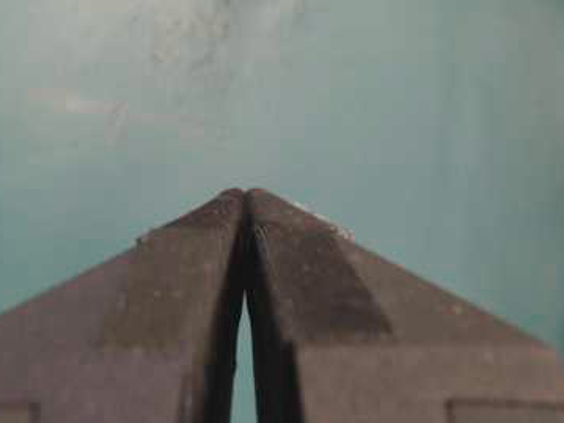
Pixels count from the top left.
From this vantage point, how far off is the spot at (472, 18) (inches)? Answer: 13.2 inches
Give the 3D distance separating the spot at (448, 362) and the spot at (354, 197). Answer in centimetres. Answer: 21.7 centimetres
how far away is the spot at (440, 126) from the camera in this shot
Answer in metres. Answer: 0.313 metres
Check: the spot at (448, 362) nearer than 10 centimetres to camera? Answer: yes
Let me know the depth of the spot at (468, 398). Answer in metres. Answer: 0.076 metres
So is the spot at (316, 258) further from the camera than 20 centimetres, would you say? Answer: no
